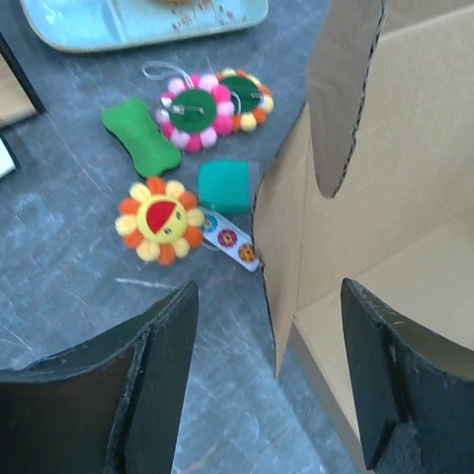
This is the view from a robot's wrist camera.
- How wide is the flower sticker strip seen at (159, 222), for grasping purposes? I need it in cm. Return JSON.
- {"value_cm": 6.6}
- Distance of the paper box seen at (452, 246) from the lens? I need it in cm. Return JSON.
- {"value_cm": 38.0}
